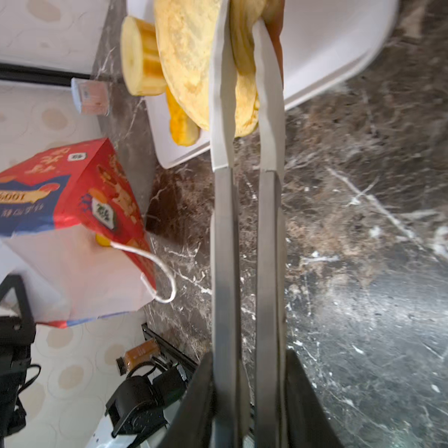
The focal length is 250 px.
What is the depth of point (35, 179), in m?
0.355
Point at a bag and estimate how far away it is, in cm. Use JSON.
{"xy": [40, 221], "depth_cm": 31.1}
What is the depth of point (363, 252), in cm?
20.2
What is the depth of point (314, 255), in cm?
23.9
